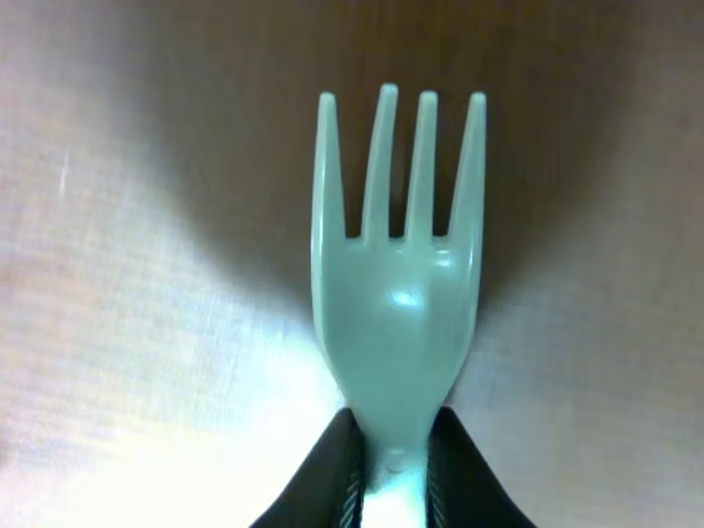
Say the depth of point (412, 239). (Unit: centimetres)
~7.3 centimetres
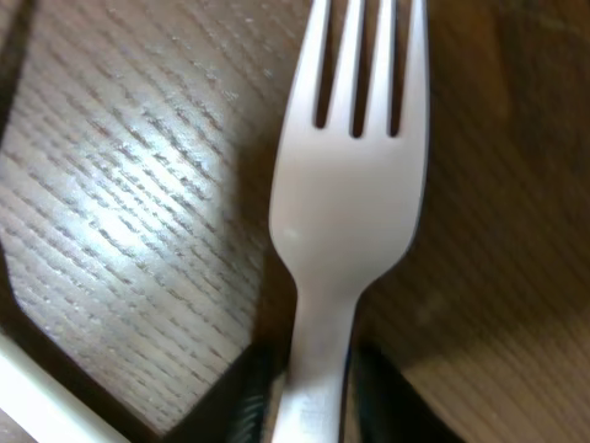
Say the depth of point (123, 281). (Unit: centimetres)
~8.8 centimetres
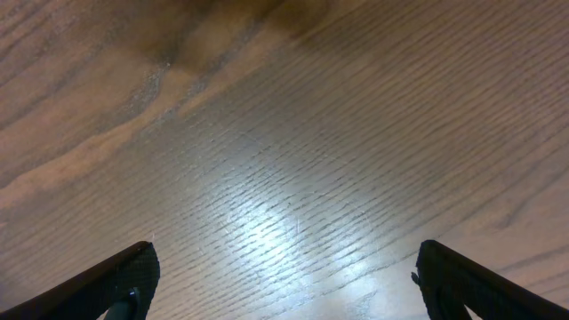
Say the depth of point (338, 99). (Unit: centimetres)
~17.0 centimetres
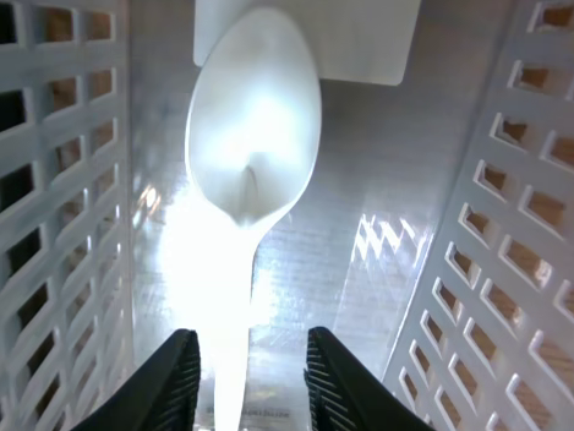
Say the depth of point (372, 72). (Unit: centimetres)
~11.7 centimetres
